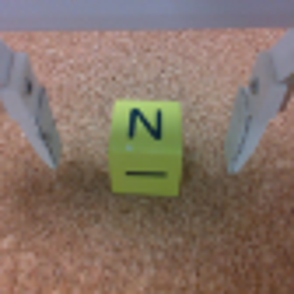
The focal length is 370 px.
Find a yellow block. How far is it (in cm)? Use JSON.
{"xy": [145, 148], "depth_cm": 17.0}
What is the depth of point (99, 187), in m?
0.199
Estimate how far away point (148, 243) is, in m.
0.178
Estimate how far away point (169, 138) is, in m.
0.173
